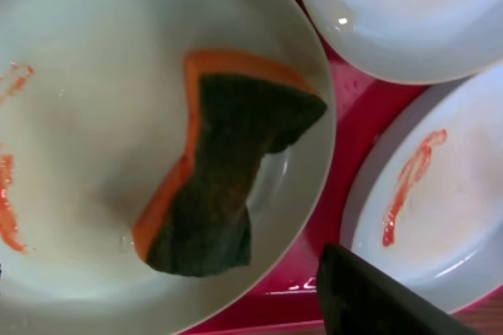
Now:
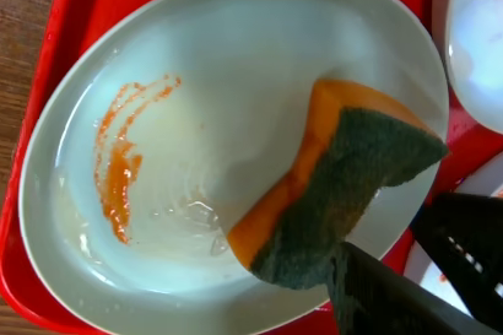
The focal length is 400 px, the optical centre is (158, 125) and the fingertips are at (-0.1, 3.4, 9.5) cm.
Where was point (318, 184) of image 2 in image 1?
[201, 161]
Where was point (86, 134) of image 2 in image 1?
out of view
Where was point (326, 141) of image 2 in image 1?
[198, 115]
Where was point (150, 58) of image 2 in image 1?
out of view
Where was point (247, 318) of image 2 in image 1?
[176, 314]
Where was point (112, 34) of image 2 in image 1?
out of view
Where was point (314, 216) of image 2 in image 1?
[201, 196]
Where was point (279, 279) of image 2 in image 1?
[178, 268]
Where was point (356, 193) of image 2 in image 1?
[234, 165]
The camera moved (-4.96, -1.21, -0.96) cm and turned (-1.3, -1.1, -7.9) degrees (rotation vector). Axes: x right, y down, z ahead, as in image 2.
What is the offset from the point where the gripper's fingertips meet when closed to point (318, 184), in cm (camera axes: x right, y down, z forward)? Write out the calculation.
In image 1: (201, 161)
Lens distortion: small
Without the rotation = (201, 161) rotated by (1.3, 1.1, 7.9) degrees = (204, 158)
Shift in x = 204 − 318 = -114 px
Pixels from centre = 204 − 158 = 46 px
Depth = (focal length × move right − pixels from centre × move ahead) / shift = (400 × (-4.96) − 46 × (-0.96)) / (-114) = (-1984 − (-44.16)) / (-114) = -1939.84 / (-114) = 17.0 cm
Right of the camera = (x − centre x) × depth / focal length = (318 − 158) × 17.0 / 400 = 6.8 cm
Down from the camera = (y − centre y) × depth / focal length = (184 − 125) × 17.0 / 400 = 2.5 cm
From the fingertips = (right, down, depth) − fingertips = (6.8, 2.5, 17.0) − (-0.1, 3.4, 9.5) = (6.9, -0.9, 7.5) cm
If I closed now, would that point be between the fingertips? no
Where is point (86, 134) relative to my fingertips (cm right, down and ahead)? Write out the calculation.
In image 1: out of view, so can't triangulate
Estimated depth ≈ 16.1 cm
Right of the camera = (x − centre x) × depth / focal length = (86 − 158) × 16.1 / 400 = -2.9 cm
Down from the camera = (y − centre y) × depth / focal length = (134 − 125) × 16.1 / 400 = 0.4 cm
From the fingertips = (right, down, depth) − fingertips = (-2.9, 0.4, 16.1) − (-0.1, 3.4, 9.5) = (-2.8, -3.0, 6.6) cm
If I closed now, would that point be between the fingertips? no
